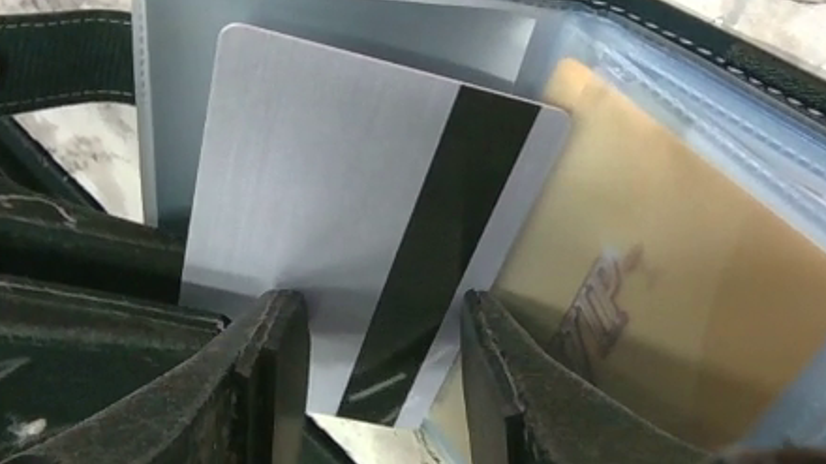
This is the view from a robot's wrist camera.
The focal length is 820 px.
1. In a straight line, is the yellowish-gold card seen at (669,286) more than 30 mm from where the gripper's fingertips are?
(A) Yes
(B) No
(A)
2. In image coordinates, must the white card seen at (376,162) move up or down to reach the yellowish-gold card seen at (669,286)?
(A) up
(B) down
(B)
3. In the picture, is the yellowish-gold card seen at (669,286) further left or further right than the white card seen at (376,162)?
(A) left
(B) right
(B)
